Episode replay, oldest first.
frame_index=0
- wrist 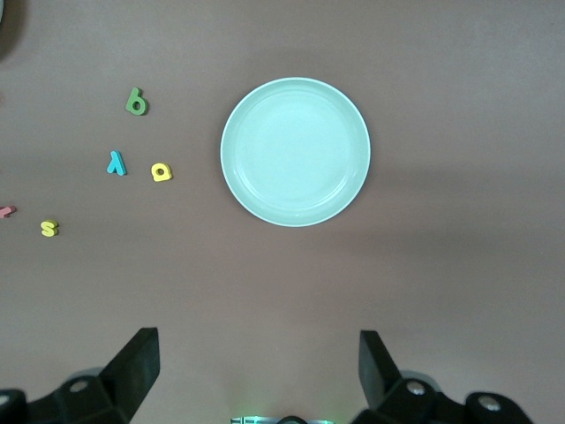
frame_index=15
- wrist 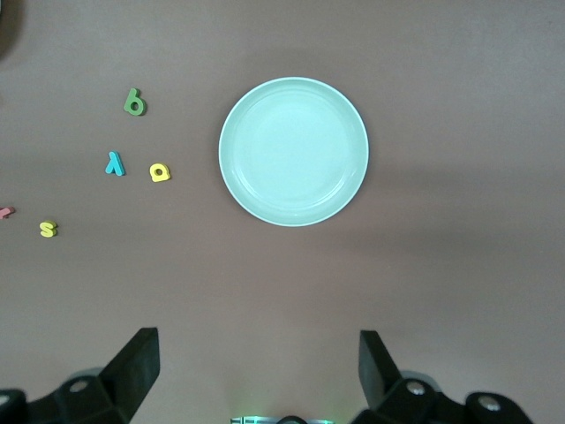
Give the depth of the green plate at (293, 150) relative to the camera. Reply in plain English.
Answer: Maybe 47.2 centimetres.
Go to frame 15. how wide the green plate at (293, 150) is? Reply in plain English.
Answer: About 19.8 centimetres.
